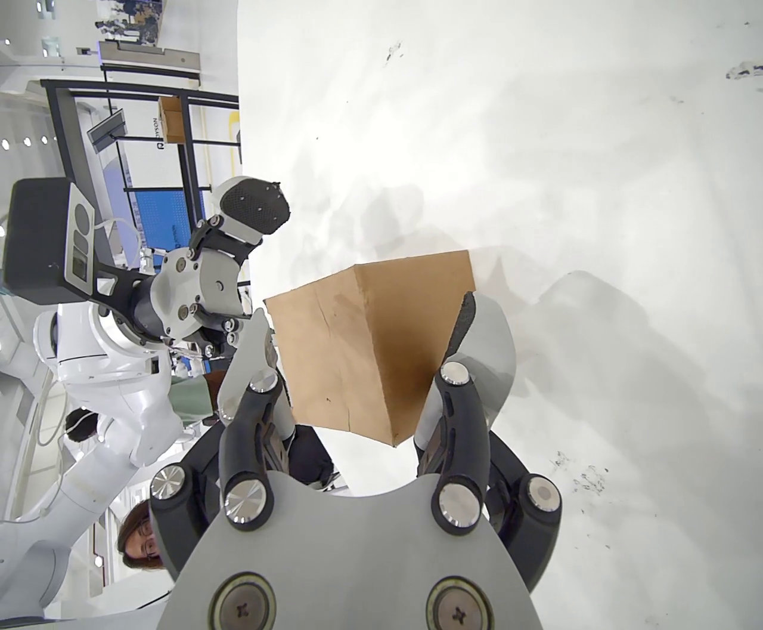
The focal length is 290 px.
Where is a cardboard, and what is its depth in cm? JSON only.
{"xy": [364, 337], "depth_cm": 12.2}
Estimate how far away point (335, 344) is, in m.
0.138
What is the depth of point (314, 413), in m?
0.163
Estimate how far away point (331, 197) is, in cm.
27.7
